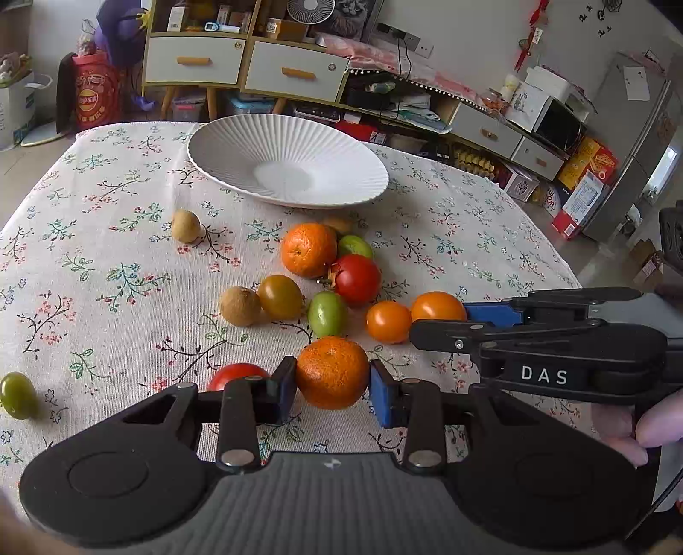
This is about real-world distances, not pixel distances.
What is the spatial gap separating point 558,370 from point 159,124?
0.501 meters

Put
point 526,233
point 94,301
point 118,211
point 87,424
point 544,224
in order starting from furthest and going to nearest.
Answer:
1. point 544,224
2. point 526,233
3. point 118,211
4. point 94,301
5. point 87,424

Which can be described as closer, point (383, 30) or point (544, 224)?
point (383, 30)

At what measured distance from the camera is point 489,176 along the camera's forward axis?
1528mm

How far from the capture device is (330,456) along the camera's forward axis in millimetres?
62

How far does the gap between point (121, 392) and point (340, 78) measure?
123.8 cm

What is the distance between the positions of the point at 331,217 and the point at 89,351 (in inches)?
8.69

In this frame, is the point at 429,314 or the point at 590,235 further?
the point at 590,235

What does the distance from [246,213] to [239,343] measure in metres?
0.137

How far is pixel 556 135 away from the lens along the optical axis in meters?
1.299

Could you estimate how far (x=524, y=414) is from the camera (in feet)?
0.236

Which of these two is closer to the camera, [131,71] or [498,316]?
[498,316]

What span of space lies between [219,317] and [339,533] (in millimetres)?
182

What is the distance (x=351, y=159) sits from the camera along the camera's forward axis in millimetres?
350

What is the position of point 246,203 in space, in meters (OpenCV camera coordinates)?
(-0.081, -0.084, 0.288)

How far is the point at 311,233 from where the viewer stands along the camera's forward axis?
22.5cm

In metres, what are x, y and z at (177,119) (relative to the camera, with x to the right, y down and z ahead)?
(-0.613, -0.686, 1.024)

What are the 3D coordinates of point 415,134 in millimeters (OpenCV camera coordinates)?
(382, -721, 1298)

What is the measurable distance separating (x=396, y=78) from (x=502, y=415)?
52.54 inches

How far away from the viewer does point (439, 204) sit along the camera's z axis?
420 mm

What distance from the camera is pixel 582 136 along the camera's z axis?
1.318 meters

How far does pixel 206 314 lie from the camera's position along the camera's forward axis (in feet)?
0.663

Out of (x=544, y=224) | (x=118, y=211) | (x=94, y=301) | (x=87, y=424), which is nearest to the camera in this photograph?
(x=87, y=424)
